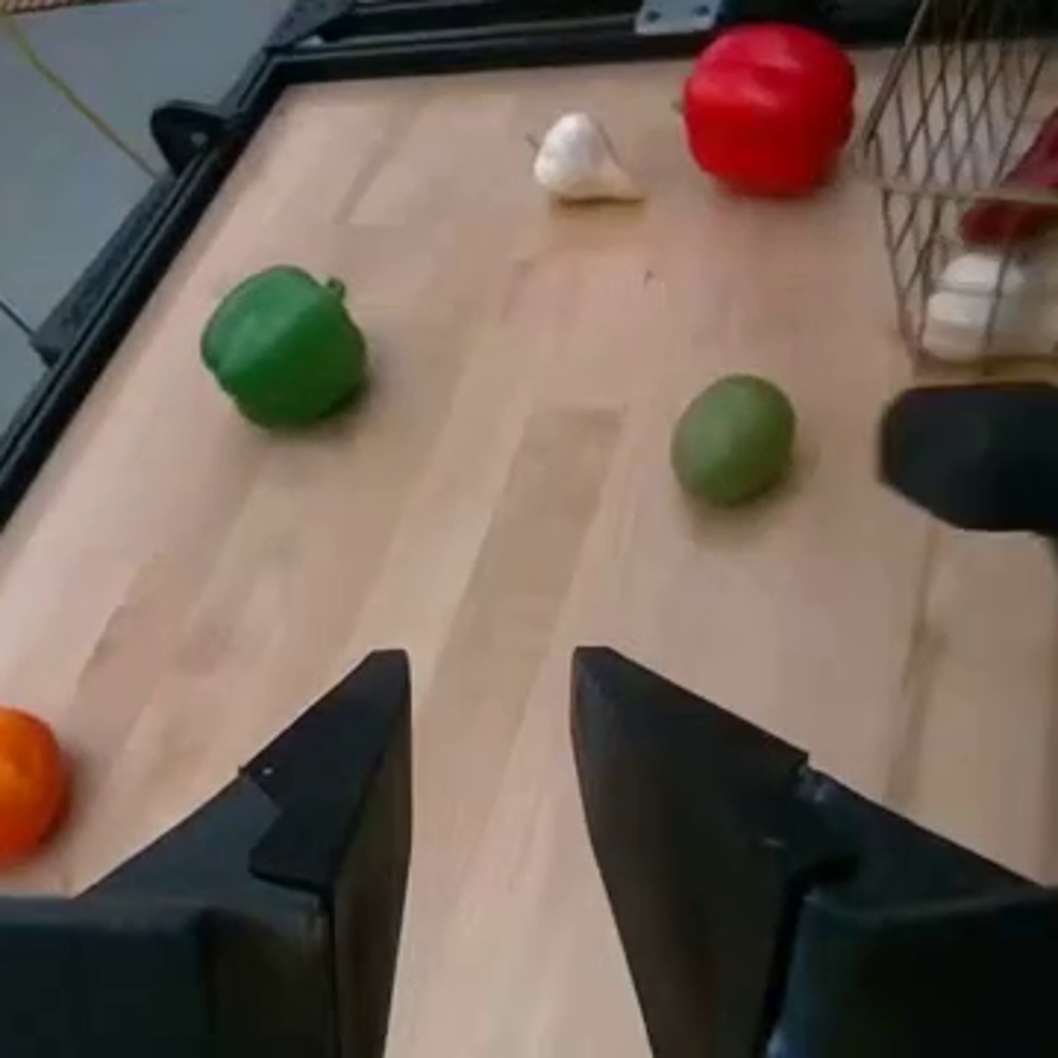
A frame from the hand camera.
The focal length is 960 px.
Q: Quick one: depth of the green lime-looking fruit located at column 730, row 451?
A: The green lime-looking fruit located at column 730, row 451 sits 40.8 cm from the camera.
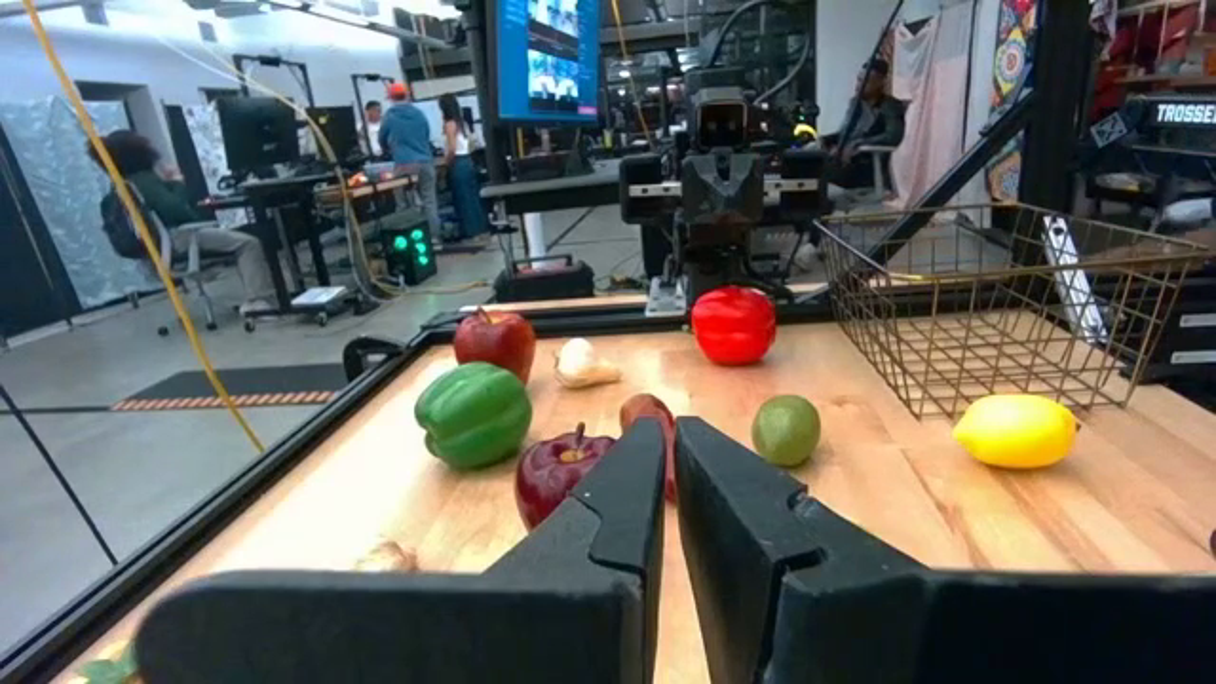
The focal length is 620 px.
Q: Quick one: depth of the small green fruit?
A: The small green fruit sits 43.9 cm from the camera.
